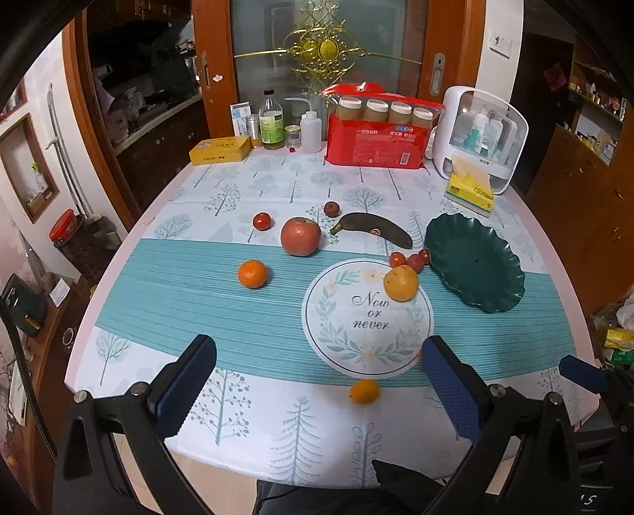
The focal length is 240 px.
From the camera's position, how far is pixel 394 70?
558 millimetres

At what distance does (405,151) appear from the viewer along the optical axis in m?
0.579

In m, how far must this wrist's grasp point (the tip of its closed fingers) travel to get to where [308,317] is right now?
0.220

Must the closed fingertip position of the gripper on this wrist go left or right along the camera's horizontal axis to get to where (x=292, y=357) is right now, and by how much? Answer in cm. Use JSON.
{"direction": "left", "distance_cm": 3.1}

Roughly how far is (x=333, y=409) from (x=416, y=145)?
640mm

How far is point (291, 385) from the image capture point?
28.5 cm

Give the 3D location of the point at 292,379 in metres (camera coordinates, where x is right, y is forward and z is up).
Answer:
(-0.030, 0.290, -0.142)

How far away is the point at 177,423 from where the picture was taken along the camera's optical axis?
67 mm

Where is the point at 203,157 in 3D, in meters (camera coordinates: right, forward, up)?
(-0.345, 0.636, 0.341)

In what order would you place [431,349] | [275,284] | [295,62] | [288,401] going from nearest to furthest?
[431,349]
[288,401]
[275,284]
[295,62]

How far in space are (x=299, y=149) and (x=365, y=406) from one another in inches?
27.57

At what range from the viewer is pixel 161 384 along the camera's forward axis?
0.224ft

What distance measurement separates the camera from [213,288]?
37.4cm

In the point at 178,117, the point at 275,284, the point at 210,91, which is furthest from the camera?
the point at 178,117

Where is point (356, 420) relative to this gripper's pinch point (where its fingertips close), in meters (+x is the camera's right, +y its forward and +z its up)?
(0.050, 0.125, -0.152)

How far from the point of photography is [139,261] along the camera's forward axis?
0.409 metres

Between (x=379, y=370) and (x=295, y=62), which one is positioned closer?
(x=379, y=370)

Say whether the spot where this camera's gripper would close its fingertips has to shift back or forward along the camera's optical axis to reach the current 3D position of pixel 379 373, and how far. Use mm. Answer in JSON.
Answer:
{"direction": "forward", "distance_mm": 164}

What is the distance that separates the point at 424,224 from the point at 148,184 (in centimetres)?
158.1

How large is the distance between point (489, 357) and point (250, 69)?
0.962m

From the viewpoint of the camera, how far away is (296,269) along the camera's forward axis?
15.80 inches

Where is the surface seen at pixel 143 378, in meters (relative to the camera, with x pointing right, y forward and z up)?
(-0.257, 0.270, -0.165)

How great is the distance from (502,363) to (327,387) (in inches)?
11.26

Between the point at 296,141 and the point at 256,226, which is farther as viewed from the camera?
the point at 296,141

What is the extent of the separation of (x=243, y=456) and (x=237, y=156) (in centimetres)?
71.1

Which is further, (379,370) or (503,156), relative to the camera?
(503,156)

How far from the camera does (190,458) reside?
0.688 ft
